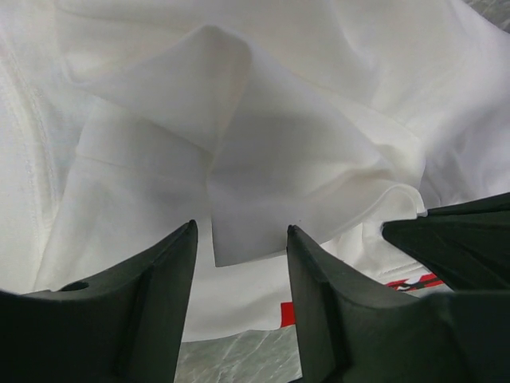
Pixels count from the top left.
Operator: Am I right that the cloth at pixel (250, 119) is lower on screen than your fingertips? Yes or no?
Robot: no
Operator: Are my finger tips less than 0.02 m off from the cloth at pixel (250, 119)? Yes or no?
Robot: no
